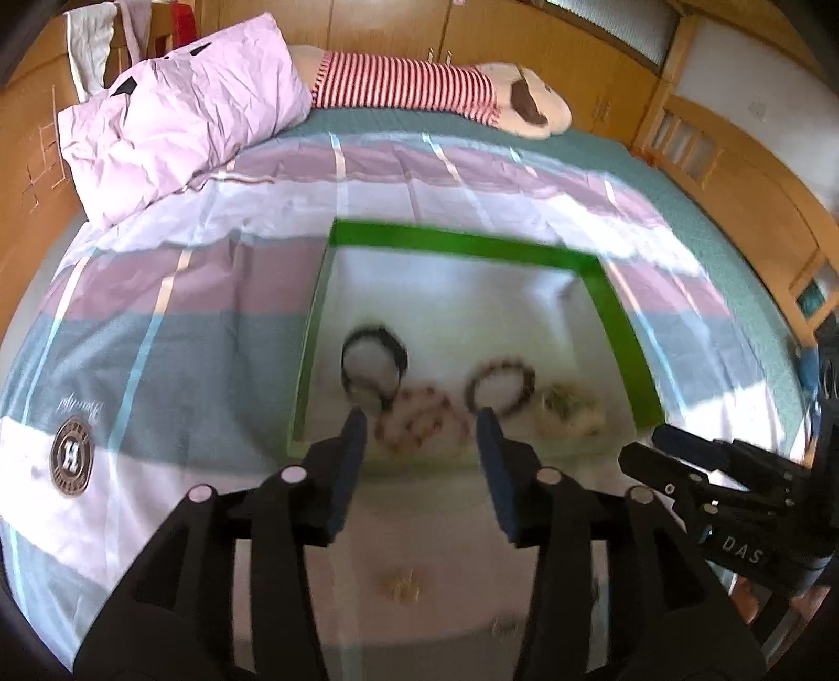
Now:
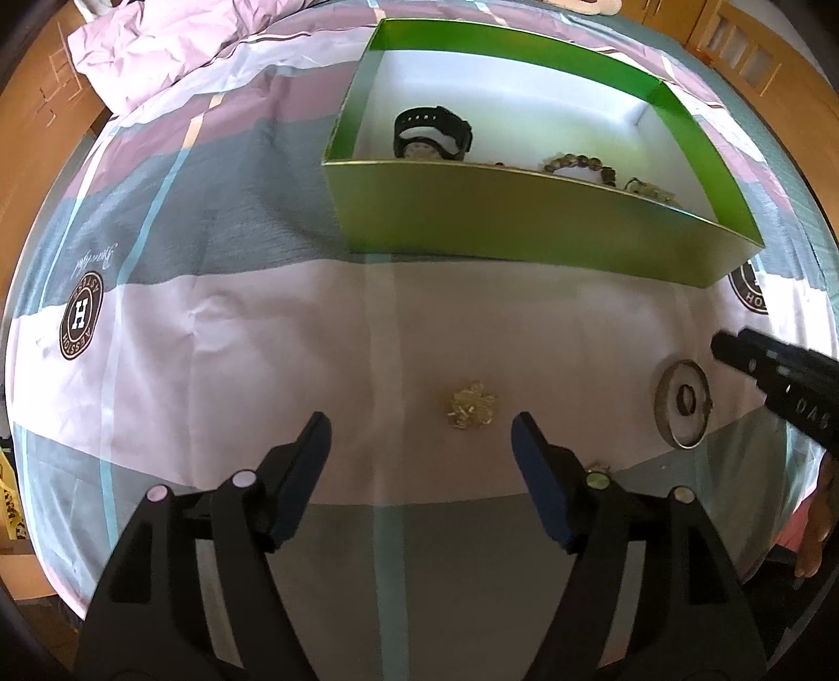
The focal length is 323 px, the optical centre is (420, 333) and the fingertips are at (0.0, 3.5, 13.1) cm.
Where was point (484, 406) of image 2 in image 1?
[413, 589]
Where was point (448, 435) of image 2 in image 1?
[389, 604]
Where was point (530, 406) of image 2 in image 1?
[449, 584]
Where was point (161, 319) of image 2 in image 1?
[157, 496]
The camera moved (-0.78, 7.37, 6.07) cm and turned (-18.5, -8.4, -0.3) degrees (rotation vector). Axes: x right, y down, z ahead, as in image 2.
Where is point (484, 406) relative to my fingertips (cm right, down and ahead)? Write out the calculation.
In image 1: (413, 589)
Lens distortion: too large to triangulate
Depth ≈ 14.2 cm
Right of the camera = (x - centre x) × depth / focal length = (484 - 420) × 14.2 / 323 = 2.8 cm
Down from the camera = (y - centre y) × depth / focal length = (406 - 333) × 14.2 / 323 = 3.2 cm
From the fingertips = (right, down, depth) - fingertips = (2.8, 3.2, 14.2) - (0.0, 3.5, 13.1) = (2.8, -0.3, 1.1) cm
Is that point where the fingertips would close? maybe
